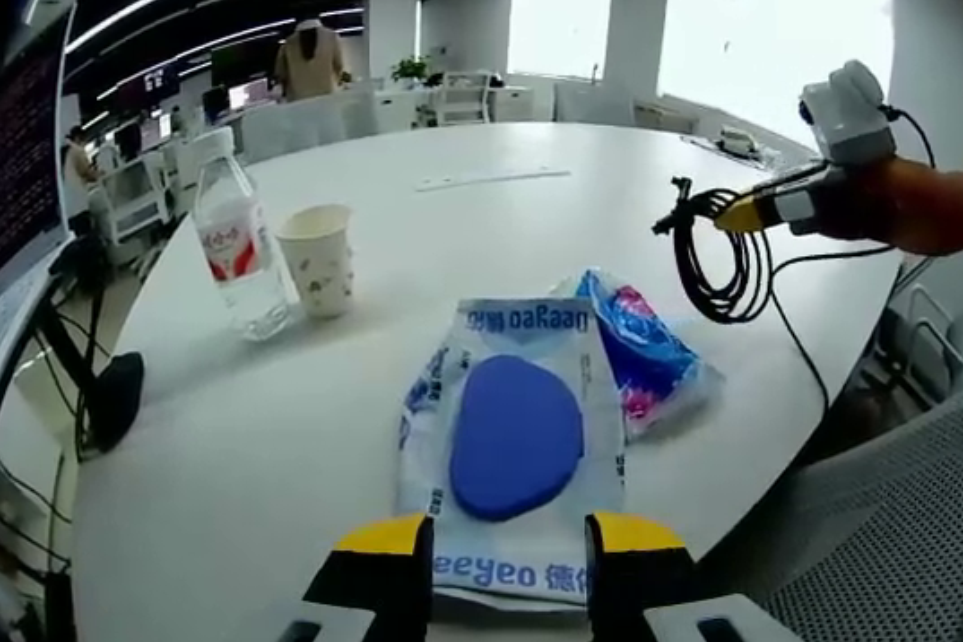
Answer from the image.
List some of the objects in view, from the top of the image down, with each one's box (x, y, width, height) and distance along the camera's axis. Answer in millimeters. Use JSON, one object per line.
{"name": "green potted plant", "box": [391, 57, 38, 31], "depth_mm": 2793}
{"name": "gray mesh chair", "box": [434, 72, 57, 55], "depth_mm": 2853}
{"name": "gray mesh chair", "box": [554, 82, 83, 45], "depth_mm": 1478}
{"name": "gray mesh chair", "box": [323, 88, 55, 55], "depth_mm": 921}
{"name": "gray mesh chair", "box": [231, 104, 86, 61], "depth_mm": 800}
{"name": "clear plastic water bottle", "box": [192, 152, 99, 189], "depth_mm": 198}
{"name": "paper cup", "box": [278, 204, 75, 115], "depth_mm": 242}
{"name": "blue plastic package", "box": [576, 269, 145, 170], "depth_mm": 233}
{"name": "white plastic package", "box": [396, 298, 230, 312], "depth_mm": 160}

